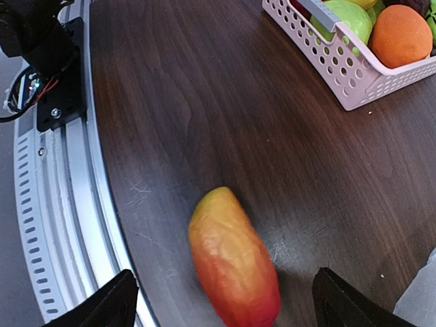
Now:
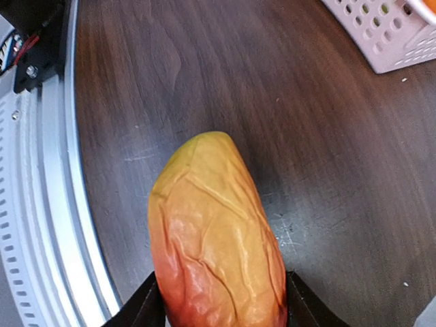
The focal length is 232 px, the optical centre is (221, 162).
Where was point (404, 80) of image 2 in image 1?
[369, 112]
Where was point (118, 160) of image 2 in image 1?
[145, 192]
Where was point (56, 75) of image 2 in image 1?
[79, 118]
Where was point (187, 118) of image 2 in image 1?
[200, 157]
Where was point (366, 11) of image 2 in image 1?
[336, 63]
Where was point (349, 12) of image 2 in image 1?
[323, 62]
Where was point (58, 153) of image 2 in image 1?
[89, 186]
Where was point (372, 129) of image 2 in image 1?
[342, 157]
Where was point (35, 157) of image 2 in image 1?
[65, 189]
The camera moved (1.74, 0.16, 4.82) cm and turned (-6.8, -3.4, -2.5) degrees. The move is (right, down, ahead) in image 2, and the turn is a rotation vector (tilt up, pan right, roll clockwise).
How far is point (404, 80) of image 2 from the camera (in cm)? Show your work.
Match in image 1: (369, 112)
Lens distortion: too large to triangulate
Depth ≈ 15.8 cm
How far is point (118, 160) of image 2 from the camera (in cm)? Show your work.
Match in image 1: (145, 192)
Lens distortion: too large to triangulate
Depth ≈ 15.4 cm
